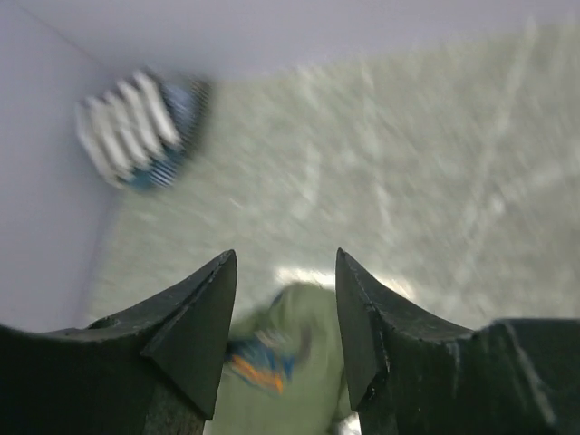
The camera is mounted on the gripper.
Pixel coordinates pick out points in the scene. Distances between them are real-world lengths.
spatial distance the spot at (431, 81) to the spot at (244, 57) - 35.4 cm
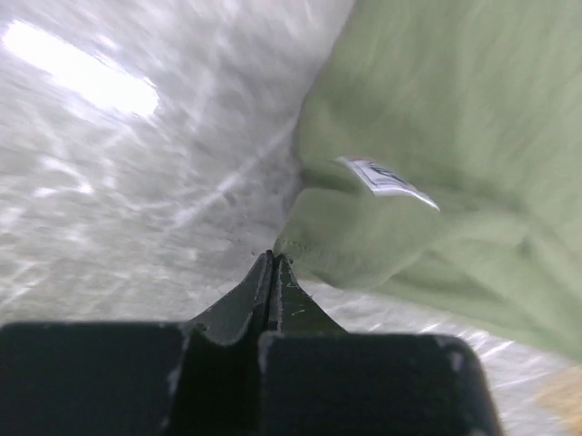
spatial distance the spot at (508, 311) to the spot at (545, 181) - 11.0 cm
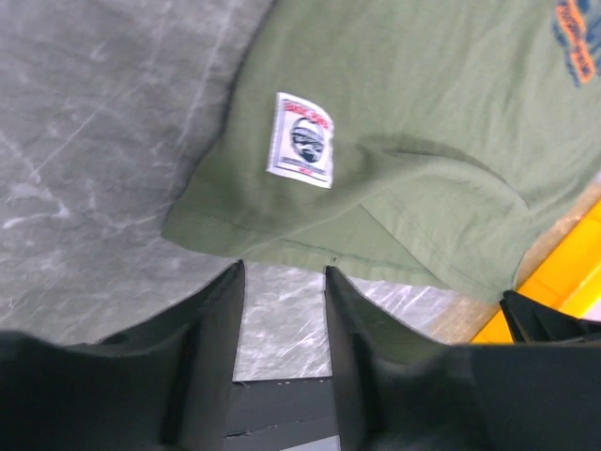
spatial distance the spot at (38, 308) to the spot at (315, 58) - 18.5 cm
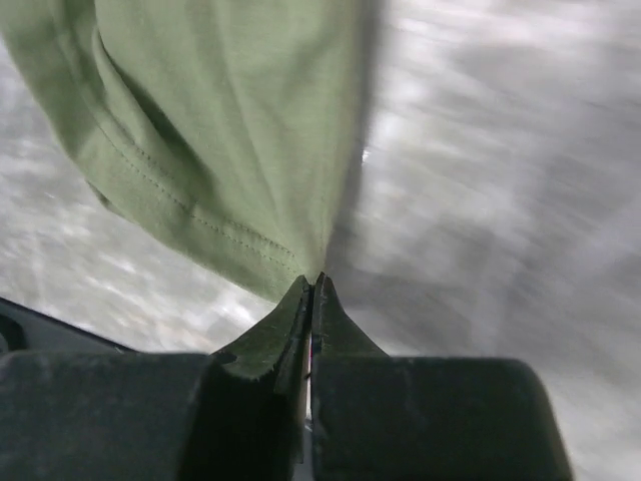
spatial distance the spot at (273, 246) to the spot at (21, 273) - 16.6 cm
